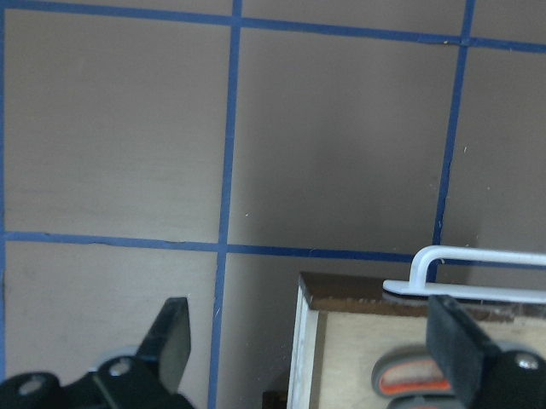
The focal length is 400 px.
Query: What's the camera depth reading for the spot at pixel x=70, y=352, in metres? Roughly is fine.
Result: Approximately 0.45 m.
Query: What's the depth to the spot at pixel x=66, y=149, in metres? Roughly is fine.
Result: Approximately 0.42 m.
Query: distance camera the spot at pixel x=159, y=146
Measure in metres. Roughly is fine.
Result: Approximately 0.42 m.
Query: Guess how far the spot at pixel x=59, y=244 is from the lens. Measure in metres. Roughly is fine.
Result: Approximately 0.43 m.
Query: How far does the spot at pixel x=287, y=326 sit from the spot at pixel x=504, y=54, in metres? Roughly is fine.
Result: Approximately 0.38 m.
